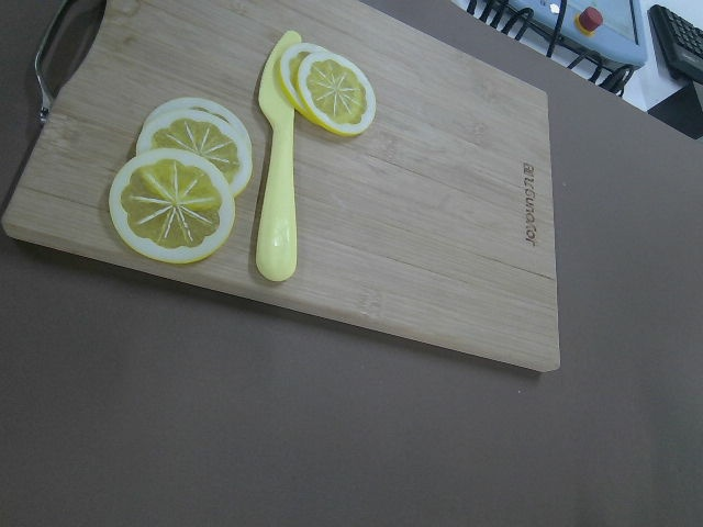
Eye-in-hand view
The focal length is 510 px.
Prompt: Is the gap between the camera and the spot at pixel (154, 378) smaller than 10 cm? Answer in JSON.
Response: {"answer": false}

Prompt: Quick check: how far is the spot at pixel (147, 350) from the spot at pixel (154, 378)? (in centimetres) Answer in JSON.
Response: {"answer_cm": 1.4}

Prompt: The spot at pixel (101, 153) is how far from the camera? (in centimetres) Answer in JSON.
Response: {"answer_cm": 25.6}

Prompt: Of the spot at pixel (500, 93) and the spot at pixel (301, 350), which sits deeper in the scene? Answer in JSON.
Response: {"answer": "spot at pixel (500, 93)"}

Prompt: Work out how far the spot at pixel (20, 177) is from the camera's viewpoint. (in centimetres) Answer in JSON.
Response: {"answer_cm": 25.2}

